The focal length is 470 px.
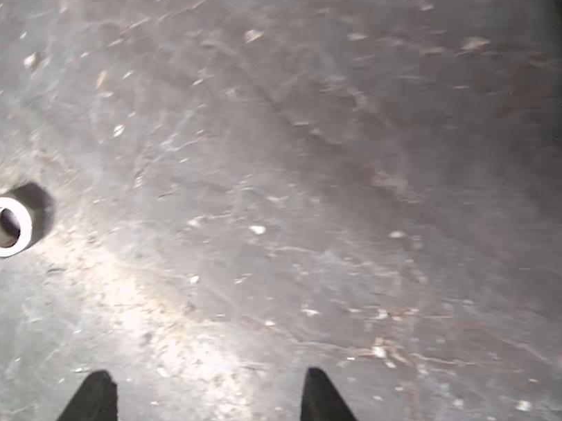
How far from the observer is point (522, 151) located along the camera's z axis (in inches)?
8.09

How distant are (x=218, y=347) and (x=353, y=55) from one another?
130 millimetres

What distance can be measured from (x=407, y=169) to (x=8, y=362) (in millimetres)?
193

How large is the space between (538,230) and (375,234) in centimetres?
6.6

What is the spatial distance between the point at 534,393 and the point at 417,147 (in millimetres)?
111

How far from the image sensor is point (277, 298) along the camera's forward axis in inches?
8.26

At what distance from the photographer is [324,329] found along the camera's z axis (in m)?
0.215

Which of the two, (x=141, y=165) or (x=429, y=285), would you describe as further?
(x=429, y=285)

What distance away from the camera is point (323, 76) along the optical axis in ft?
0.627

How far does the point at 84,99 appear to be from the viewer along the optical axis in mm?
184

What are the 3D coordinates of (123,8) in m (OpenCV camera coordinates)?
(-0.066, -0.078, 0.177)

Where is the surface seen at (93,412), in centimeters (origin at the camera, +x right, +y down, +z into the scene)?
(-3.6, 3.5, 8.9)

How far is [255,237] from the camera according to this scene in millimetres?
203

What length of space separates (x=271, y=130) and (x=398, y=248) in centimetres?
7.1

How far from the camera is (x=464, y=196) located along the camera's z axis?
0.681 ft

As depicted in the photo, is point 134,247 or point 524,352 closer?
point 134,247

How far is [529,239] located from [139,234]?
0.162 m

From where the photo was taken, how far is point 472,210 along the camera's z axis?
0.209m

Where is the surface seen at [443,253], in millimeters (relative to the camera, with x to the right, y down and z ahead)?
(66, 15, 212)

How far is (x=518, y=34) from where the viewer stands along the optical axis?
0.640ft

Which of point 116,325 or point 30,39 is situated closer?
point 30,39
